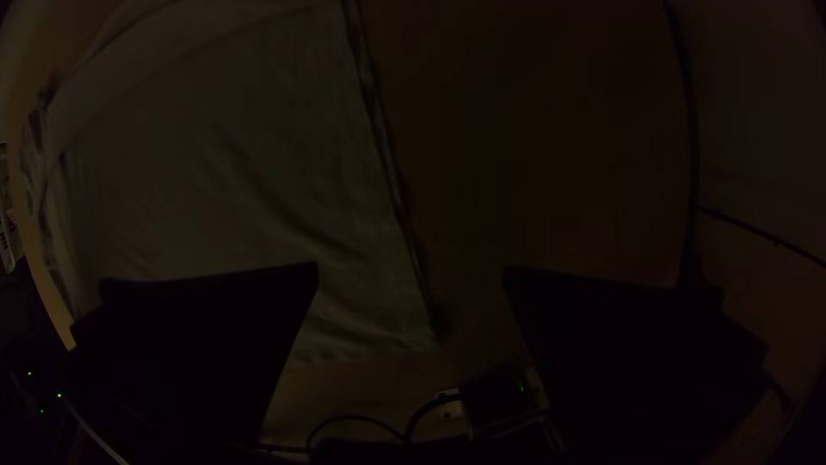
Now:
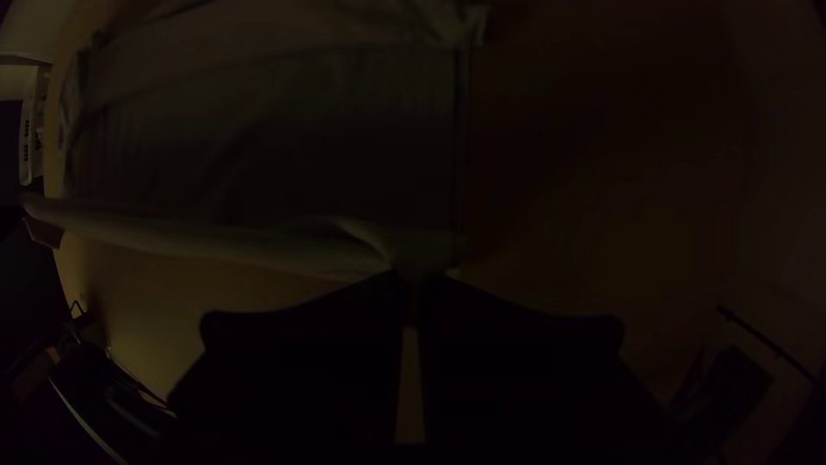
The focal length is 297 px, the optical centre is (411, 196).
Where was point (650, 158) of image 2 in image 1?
[563, 50]
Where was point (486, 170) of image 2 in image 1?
[394, 94]
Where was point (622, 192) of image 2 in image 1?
[540, 86]
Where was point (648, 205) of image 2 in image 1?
[574, 95]
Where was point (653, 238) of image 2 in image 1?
[591, 127]
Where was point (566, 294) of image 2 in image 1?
[513, 197]
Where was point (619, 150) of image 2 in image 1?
[526, 48]
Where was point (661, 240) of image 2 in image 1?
[600, 128]
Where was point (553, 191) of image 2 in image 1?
[466, 98]
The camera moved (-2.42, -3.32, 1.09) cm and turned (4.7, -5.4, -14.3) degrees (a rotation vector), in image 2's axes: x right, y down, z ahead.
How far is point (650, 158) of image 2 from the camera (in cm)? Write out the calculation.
Same point in image 1: (563, 50)
Lens distortion: too large to triangulate
Depth: about 16.3 cm
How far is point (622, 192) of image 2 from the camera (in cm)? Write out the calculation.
Same point in image 1: (540, 86)
Lens distortion: too large to triangulate
Depth: about 17.0 cm
